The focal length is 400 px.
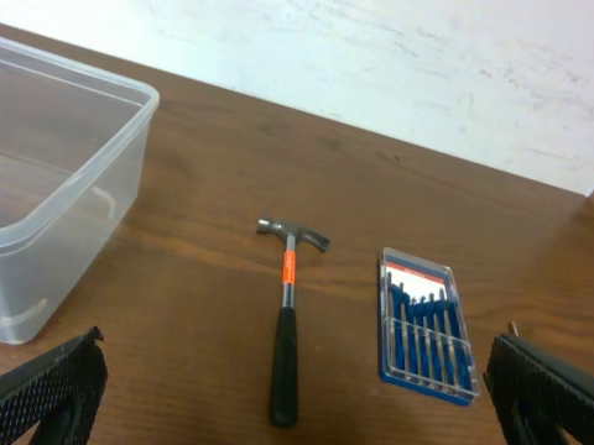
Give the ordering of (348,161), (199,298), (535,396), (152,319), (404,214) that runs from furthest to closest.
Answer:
(348,161) > (404,214) > (199,298) > (152,319) > (535,396)

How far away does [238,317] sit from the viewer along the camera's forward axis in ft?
0.934

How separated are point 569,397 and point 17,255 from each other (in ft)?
0.654

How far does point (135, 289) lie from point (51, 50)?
1.306 feet

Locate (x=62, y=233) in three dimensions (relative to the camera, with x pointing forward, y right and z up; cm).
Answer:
(20.6, -12.2, -0.5)

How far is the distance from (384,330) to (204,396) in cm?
14.2

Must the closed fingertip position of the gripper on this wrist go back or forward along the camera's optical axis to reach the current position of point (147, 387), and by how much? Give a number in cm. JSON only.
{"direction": "forward", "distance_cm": 13.5}

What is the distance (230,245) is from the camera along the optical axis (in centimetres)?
33.7

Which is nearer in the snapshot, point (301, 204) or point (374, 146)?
point (301, 204)

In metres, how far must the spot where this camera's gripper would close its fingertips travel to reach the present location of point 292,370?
0.174

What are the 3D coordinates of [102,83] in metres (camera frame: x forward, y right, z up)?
(0.283, -0.139, 0.100)

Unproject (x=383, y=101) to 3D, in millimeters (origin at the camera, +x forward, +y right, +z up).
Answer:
(589, 126, 177)

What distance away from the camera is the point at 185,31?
1.720 feet

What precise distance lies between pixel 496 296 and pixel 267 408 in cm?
26.5

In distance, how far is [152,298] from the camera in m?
0.275

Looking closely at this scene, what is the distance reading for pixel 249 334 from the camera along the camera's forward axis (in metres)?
0.277

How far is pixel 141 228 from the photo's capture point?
1.059 feet

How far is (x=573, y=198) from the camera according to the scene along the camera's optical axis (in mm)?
649

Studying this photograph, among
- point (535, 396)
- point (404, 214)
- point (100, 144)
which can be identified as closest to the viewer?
point (535, 396)

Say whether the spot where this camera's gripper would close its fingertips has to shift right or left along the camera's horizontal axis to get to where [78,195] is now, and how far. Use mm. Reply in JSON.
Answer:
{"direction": "left", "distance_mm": 108}

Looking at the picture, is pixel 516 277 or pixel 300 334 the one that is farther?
pixel 516 277

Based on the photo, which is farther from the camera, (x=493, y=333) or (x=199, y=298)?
(x=493, y=333)

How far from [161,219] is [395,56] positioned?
0.396 metres

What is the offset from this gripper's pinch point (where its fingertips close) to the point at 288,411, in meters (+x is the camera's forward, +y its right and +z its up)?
(0.140, -0.003, -0.076)

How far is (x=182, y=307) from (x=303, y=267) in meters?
0.110

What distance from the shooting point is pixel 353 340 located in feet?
0.983

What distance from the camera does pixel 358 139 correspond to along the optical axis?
1.900 feet
